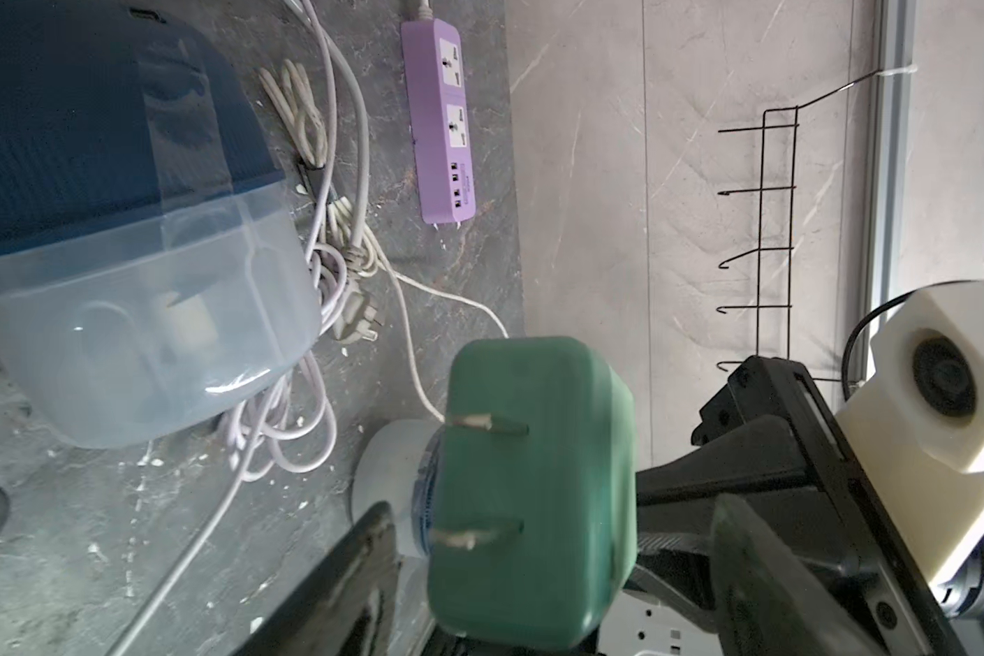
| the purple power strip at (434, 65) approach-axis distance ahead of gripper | 0.350 m. |
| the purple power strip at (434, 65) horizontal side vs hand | Left. |
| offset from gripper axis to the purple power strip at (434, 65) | 0.099 m to the left, 0.050 m up. |
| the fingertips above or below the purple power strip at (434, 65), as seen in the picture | Below. |
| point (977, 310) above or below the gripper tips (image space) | Above. |
